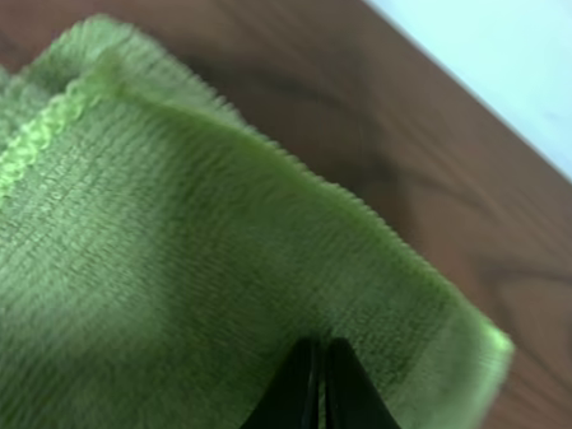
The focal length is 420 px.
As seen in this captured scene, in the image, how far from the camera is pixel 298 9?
206 millimetres

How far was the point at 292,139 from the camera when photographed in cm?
19.6

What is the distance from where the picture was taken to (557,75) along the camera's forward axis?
236 millimetres

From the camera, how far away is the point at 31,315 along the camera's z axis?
0.103 m

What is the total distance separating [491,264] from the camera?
0.242 metres

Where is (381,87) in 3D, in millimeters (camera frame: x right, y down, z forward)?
(53, -70, 223)

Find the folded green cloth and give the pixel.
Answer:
[164,250]

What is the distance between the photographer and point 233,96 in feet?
0.610

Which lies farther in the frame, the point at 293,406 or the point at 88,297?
the point at 88,297

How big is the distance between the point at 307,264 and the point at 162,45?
116 mm

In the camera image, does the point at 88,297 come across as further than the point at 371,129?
No

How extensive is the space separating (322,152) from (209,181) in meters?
0.094

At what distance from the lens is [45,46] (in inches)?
6.23

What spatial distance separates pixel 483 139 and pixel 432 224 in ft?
0.242

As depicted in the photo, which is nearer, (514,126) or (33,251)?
(33,251)

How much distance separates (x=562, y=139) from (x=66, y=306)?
1.005 feet

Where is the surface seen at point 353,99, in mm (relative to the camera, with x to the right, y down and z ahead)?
(36, -60, 214)

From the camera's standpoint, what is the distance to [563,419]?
0.831 feet
